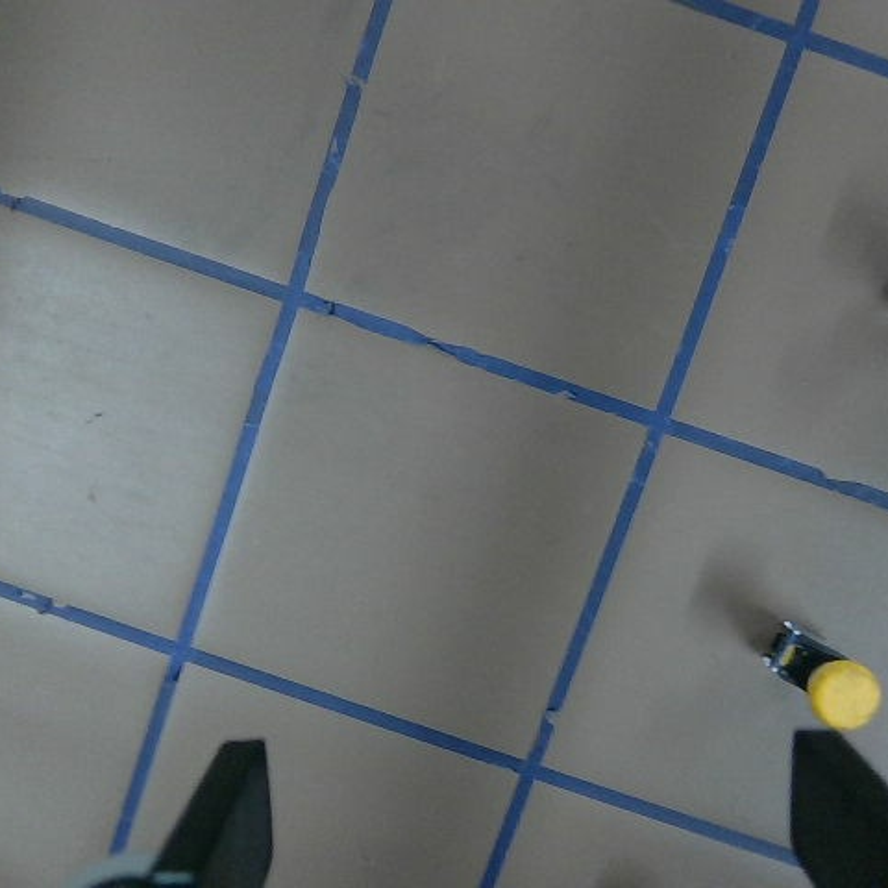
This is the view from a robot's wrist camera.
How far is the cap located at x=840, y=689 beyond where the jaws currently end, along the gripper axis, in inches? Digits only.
11.8

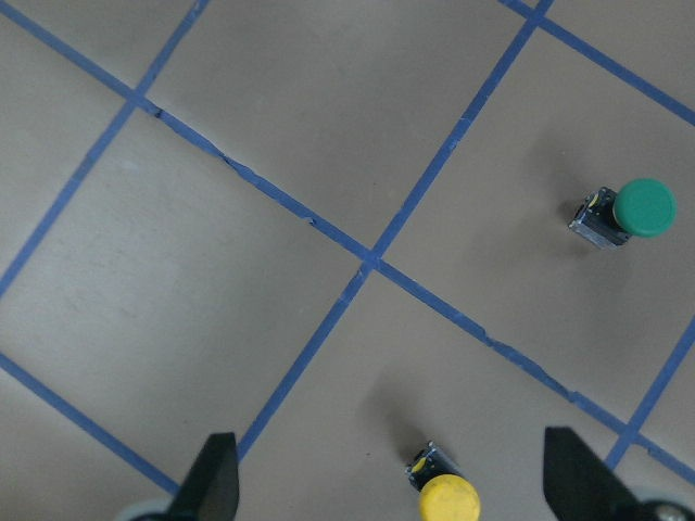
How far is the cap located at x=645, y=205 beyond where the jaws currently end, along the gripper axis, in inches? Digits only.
6.9

